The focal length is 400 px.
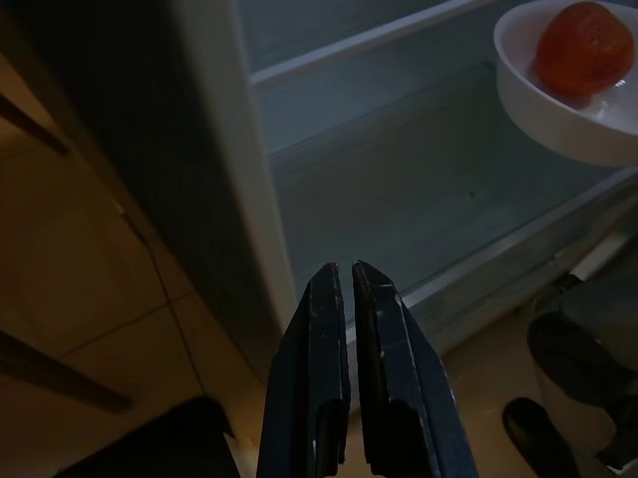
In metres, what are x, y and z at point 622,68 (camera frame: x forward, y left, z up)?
(0.270, -0.208, 0.118)

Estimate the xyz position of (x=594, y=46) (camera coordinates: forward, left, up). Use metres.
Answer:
(0.265, -0.185, 0.130)

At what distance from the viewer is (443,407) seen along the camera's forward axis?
0.212 feet

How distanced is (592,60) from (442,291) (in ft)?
0.72

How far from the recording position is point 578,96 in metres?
0.29

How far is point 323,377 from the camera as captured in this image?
68mm

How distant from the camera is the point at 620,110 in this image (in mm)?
291

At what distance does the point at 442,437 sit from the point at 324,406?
0.062 feet

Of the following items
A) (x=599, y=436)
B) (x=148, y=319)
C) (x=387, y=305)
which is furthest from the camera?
(x=148, y=319)

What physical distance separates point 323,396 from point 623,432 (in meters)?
0.44

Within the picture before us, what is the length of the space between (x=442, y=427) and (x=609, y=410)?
42.1 cm

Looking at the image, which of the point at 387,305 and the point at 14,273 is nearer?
the point at 387,305

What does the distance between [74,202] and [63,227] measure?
0.192 feet

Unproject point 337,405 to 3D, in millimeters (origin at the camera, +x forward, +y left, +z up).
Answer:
(66, -3, -28)

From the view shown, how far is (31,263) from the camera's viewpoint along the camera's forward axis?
0.81 metres

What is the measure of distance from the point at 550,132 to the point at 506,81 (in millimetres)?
46

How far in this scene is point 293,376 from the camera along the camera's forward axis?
7.1cm

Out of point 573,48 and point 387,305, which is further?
point 573,48

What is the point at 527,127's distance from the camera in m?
0.27

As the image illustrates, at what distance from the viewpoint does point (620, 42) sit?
26.2 cm

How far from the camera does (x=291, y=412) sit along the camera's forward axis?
6.5 centimetres

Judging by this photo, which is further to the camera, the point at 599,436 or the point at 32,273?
the point at 32,273

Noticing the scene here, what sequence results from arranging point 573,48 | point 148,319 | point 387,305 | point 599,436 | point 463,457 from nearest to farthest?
point 463,457 → point 387,305 → point 573,48 → point 599,436 → point 148,319
